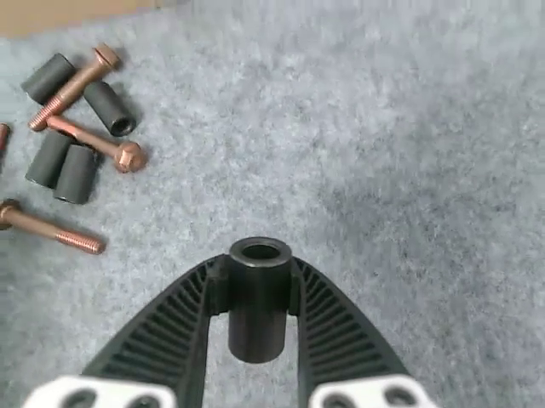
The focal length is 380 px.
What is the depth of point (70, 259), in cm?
23.7
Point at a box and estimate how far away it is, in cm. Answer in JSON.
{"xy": [23, 17], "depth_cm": 26.2}
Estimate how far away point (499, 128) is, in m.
0.224
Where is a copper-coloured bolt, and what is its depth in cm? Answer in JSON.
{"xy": [106, 59], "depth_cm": 25.3}
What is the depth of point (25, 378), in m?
0.223
